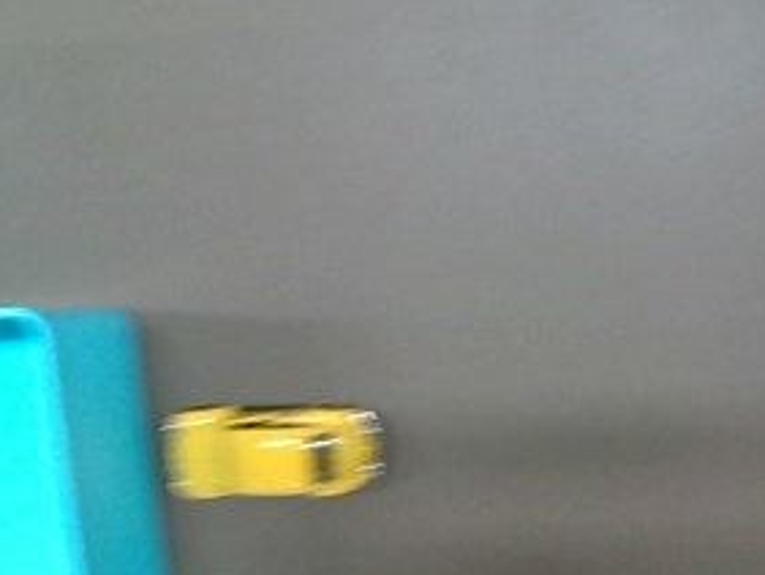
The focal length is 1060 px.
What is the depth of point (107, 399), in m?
0.516
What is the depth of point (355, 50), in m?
0.527
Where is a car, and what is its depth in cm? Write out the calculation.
Position in the image: (224, 451)
Edge pixels: (274, 407), (274, 494)
Apparent span = 494 - 407 = 87 px
Real span ≈ 4.6 cm
Distance = focal length * real span / apparent span = 1060 * 4.6 / 87 = 56.0 cm
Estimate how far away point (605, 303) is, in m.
0.535
